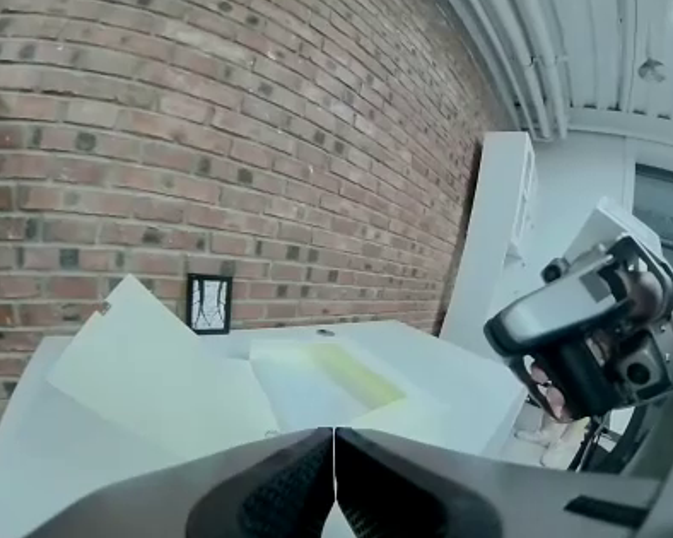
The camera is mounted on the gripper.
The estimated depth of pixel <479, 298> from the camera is 137.3 centimeters.
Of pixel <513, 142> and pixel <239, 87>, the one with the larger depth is pixel <513, 142>.
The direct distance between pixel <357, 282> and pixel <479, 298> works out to 84.0 centimeters.
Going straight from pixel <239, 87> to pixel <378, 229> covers 66.6 centimeters.
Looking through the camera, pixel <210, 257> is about 59.9 centimeters away.
